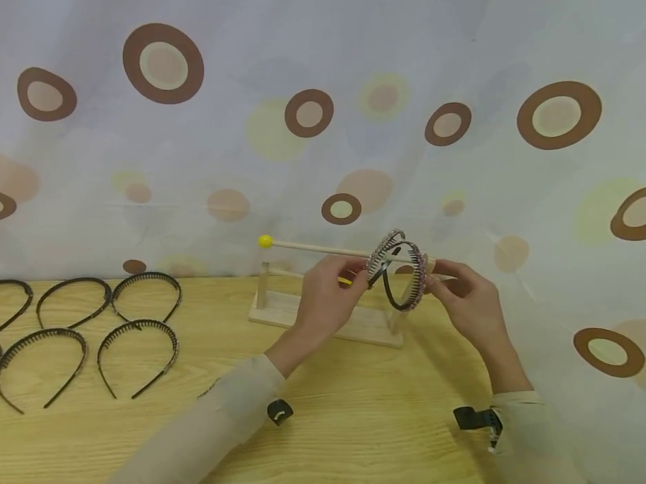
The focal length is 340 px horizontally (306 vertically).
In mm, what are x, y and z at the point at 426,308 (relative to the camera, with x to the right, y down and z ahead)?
(194, 141, 678)

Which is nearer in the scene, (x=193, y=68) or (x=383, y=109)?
(x=193, y=68)

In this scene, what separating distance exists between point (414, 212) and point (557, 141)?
23.7 centimetres

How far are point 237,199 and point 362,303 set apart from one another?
1.062ft

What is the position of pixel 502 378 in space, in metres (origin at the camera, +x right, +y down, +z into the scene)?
(0.220, 0.189, 0.455)

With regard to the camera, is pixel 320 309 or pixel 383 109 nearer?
pixel 320 309

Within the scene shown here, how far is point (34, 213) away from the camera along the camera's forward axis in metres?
0.511

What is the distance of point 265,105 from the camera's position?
48.5cm

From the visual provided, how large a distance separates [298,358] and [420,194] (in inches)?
16.17

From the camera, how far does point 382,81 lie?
0.508 m

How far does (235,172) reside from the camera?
0.543 metres

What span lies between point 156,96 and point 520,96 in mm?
529

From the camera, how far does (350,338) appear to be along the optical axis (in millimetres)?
603

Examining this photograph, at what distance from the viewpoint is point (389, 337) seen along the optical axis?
622 millimetres

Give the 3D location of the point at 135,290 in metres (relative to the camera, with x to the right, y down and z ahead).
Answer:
(-0.357, 0.104, 0.611)

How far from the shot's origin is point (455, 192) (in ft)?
2.196

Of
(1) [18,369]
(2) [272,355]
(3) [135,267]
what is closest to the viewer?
(2) [272,355]

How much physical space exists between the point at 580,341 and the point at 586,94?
375mm

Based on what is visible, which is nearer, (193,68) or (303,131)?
(193,68)

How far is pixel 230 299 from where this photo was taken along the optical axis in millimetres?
647

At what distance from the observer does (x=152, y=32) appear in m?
0.402

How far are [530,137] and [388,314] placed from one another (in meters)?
0.395

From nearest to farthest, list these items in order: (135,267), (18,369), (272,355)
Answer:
(272,355), (18,369), (135,267)
